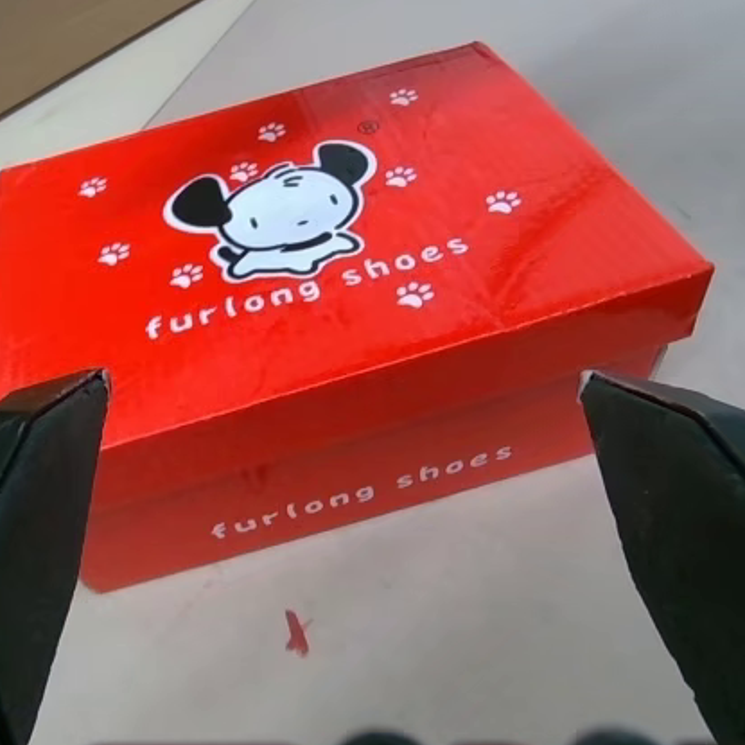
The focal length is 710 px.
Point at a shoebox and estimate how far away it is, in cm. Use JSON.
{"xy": [347, 288], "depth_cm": 19.2}
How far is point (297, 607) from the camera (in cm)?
22.5
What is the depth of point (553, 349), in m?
0.182
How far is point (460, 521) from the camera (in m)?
0.232
